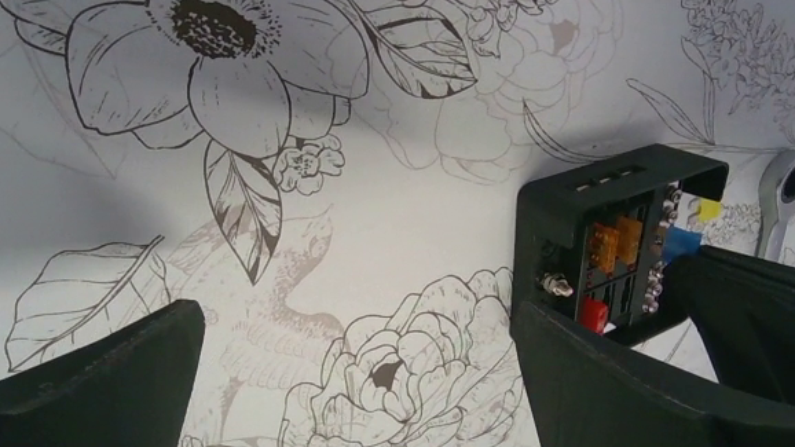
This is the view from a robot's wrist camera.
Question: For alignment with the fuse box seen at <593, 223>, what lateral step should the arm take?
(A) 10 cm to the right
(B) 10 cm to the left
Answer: A

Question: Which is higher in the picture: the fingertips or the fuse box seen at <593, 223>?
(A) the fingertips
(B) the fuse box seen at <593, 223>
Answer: B

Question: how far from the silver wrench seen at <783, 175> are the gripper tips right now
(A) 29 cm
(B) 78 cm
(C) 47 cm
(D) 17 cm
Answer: A

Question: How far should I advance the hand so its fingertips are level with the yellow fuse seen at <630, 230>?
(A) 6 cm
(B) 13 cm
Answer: A

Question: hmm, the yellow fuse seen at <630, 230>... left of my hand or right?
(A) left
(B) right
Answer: B

